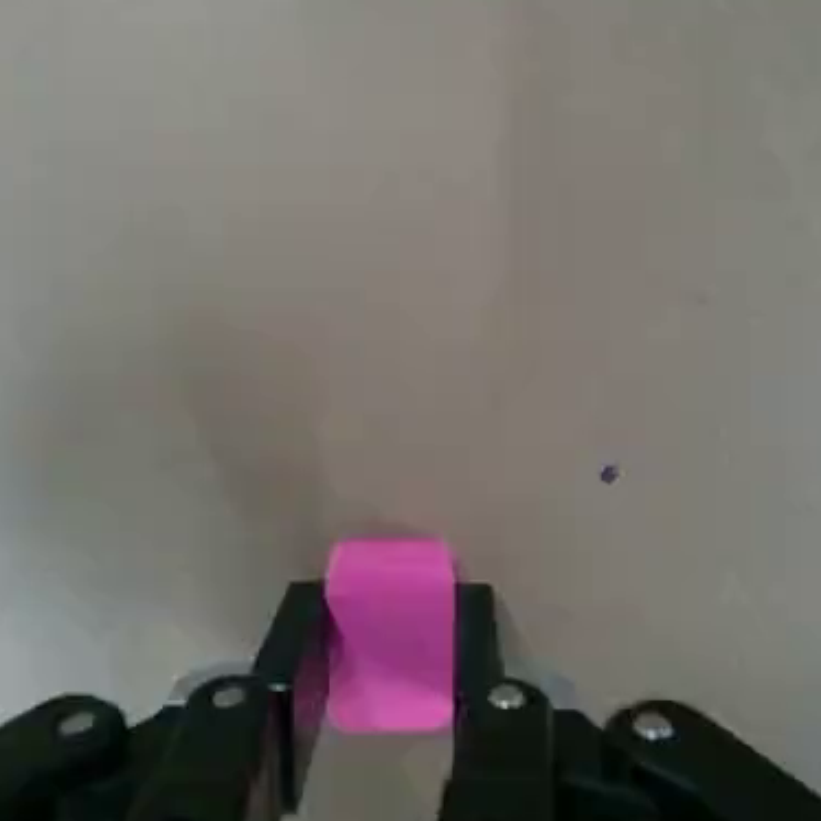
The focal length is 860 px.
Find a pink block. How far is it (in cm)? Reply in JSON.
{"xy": [387, 587], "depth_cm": 14.8}
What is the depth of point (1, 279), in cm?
15.3
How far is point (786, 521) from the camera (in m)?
0.166
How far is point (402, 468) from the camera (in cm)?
16.2
